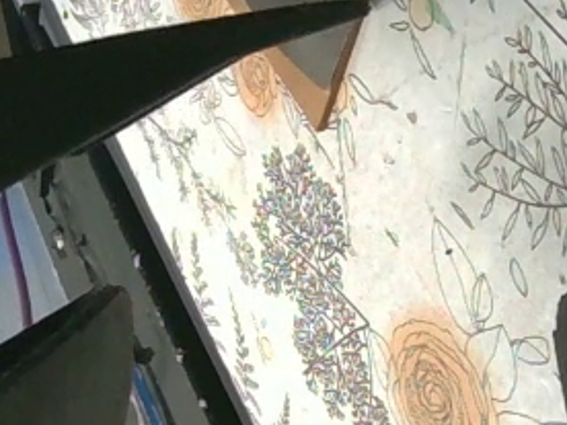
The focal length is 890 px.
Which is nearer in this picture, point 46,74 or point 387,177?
point 46,74

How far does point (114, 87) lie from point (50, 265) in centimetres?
40.4

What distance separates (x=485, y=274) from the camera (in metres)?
0.18

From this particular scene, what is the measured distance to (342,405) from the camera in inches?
9.79

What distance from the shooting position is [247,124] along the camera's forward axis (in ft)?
0.87

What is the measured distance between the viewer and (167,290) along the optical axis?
1.202 feet

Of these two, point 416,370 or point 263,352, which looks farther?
point 263,352

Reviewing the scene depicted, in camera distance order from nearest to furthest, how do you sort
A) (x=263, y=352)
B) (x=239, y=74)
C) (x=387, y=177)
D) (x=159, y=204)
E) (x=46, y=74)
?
(x=46, y=74) → (x=387, y=177) → (x=239, y=74) → (x=263, y=352) → (x=159, y=204)

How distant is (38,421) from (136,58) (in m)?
0.07

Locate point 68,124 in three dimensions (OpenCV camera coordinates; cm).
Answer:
(-3.3, -1.4, 14.1)

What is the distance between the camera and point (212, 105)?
285mm

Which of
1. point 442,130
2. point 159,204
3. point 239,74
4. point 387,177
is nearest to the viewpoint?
point 442,130

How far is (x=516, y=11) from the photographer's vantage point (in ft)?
0.51

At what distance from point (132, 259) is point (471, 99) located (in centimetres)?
24.7

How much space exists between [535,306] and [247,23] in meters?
0.08

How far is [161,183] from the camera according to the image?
1.125ft

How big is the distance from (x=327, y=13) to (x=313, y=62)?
0.133 ft

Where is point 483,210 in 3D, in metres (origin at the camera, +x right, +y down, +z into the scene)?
(0.040, 0.000, 0.175)

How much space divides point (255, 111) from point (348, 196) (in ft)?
0.16

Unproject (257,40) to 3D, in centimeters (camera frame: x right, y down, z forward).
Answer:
(-0.5, -3.2, 16.6)

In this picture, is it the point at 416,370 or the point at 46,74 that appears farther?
the point at 416,370

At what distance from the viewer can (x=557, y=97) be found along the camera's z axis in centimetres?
15.1

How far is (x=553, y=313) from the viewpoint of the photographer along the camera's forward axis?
16.4 cm
